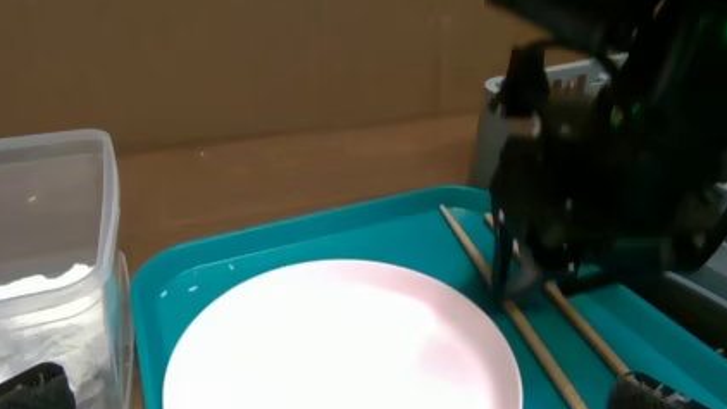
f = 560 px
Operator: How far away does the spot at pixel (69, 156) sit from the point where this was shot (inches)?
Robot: 13.9 inches
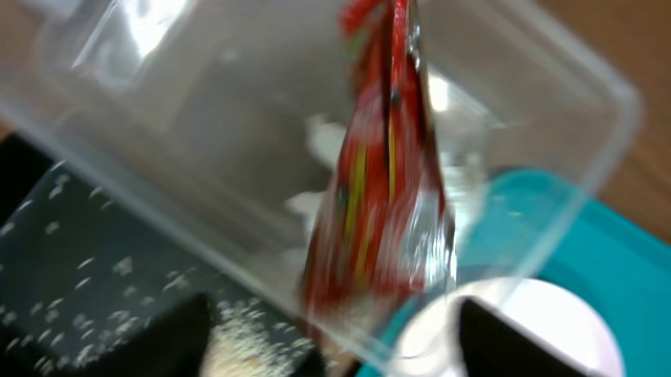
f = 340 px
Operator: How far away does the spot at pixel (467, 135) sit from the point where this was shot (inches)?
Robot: 10.4 inches
